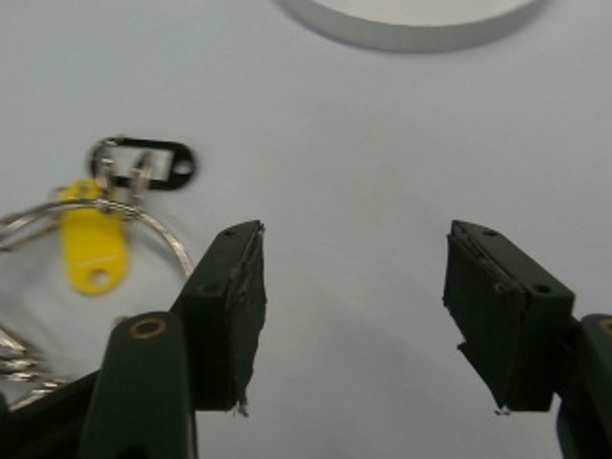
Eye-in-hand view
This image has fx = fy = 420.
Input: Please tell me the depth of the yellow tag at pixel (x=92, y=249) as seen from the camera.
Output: About 16.2 cm from the camera.
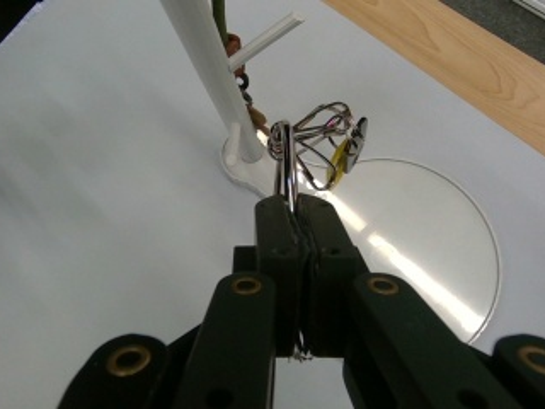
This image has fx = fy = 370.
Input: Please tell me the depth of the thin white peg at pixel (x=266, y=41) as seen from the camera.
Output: About 19.7 cm from the camera.
